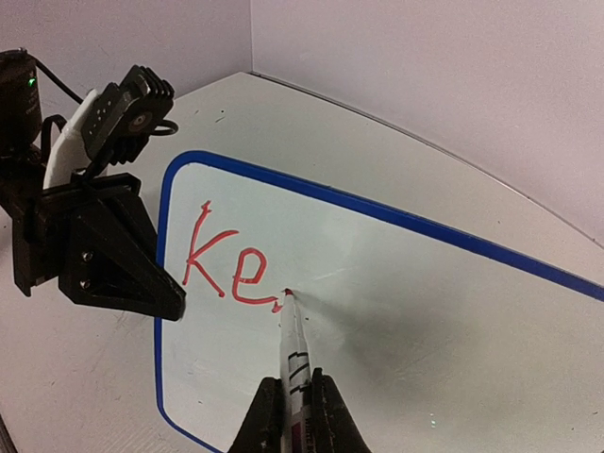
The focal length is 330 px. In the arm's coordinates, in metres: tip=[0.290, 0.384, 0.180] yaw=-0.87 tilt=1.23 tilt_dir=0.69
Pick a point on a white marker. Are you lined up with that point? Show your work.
White marker: at (296, 355)
Where the gripper would land if it went straight down: (302, 390)
Gap right in the picture ≈ -0.002 m
Gap up in the picture ≈ 0.013 m
Picture right, in the arm's axes = (cos(yaw), sin(yaw)) = (cos(-0.87), sin(-0.87)) = (0.645, -0.764)
Picture up, in the arm's axes = (-sin(yaw), cos(yaw)) = (0.764, 0.645)
Move = gap right · picture right + gap up · picture up = -0.002 · (0.645, -0.764) + 0.013 · (0.764, 0.645) = (0.009, 0.010) m
Target = tip + move = (0.290, 0.384) + (0.009, 0.010) = (0.299, 0.394) m
Distance to move = √(0.009² + 0.010²) = 0.013 m
Lined up (within 0.02 m)? 0.013 < 0.02, so yes
